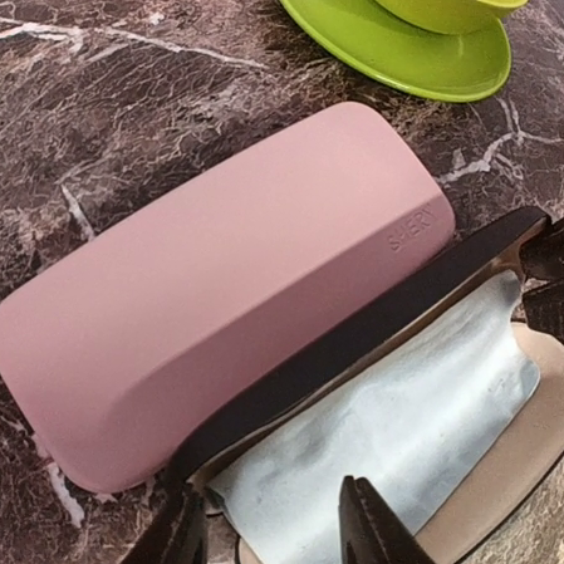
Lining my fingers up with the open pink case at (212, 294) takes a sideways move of 1.8 cm to the left.
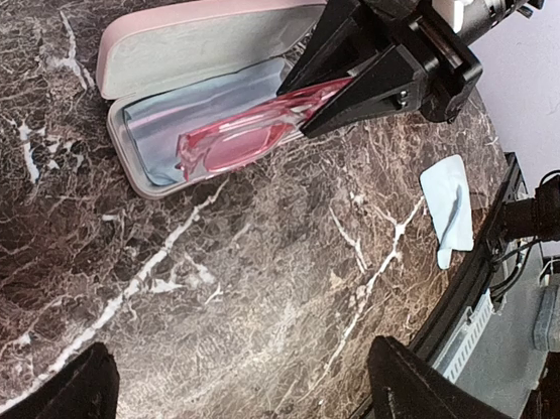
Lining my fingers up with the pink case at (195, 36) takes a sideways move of 2.7 cm to the left.
